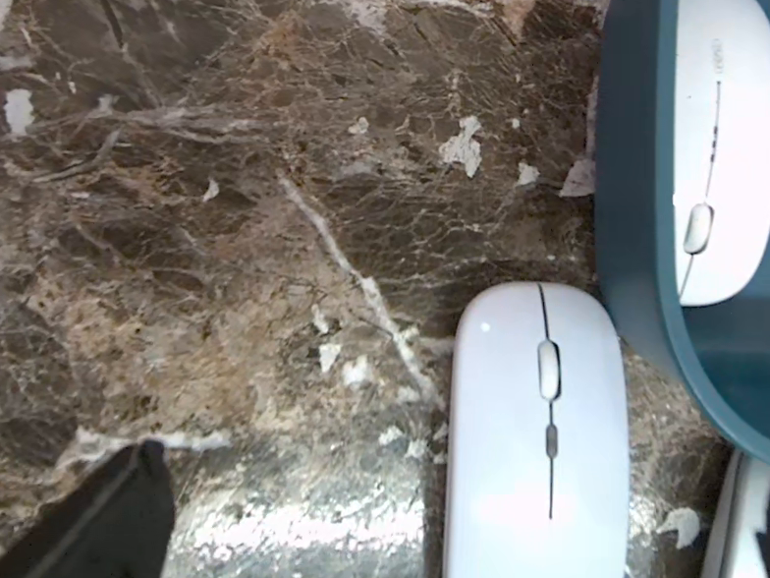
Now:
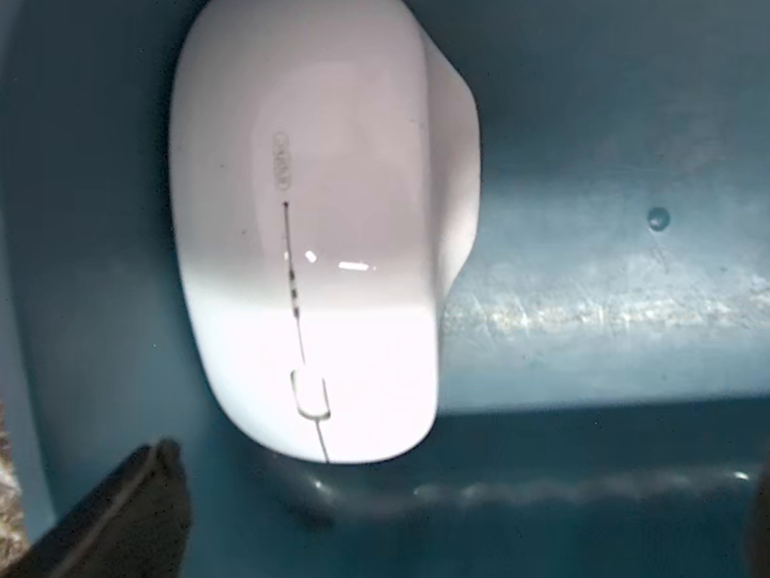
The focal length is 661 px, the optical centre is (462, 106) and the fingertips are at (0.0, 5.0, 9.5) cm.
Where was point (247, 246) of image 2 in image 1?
[692, 106]
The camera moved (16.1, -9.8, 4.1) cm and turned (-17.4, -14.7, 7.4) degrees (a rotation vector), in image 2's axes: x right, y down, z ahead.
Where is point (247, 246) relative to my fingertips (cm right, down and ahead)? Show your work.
Same point in image 1: (692, 106)
Lens distortion: small
With the camera's turn undone = (692, 106) rotated by (17.4, 14.7, -7.4) degrees = (912, -166)
Parallax in x = 912 − 247 = 665 px
Pixels from centre = 912 − 462 = 450 px
Depth = (focal length × move right − pixels from centre × move ahead) ÷ parallax = (661 × 16.1 − 450 × 4.1) ÷ 665 = (10642.1 − 1845) ÷ 665 = 8797.1 ÷ 665 = 13.2 cm
Right of the camera ≈ -4.3 cm
Down from the camera ≈ 2.6 cm
Offset = (right, down, depth) − fingertips = (-4.3, 2.6, 13.2) − (0.0, 5.0, 9.5) = (-4.3, -2.4, 3.7) cm
Between the fingers? no
